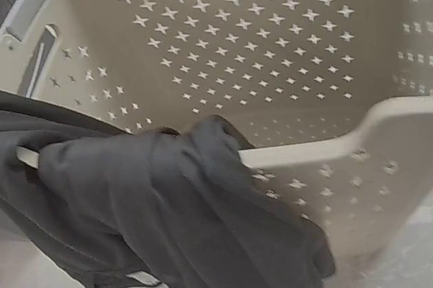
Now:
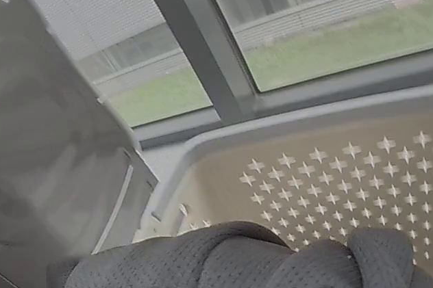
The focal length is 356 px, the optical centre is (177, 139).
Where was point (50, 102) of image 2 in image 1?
out of view
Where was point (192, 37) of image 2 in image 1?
out of view
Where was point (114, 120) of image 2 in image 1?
out of view
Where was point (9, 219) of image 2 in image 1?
out of view
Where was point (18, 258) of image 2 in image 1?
out of view
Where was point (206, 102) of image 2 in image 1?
out of view
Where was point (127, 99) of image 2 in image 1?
out of view
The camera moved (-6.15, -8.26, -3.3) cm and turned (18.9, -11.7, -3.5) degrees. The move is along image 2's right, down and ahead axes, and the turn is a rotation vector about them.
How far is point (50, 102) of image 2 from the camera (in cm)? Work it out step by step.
In image 1: out of view, so can't triangulate
Estimated depth ≈ 54.4 cm
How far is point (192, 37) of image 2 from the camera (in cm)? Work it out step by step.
In image 1: out of view, so can't triangulate
Estimated depth ≈ 79.7 cm
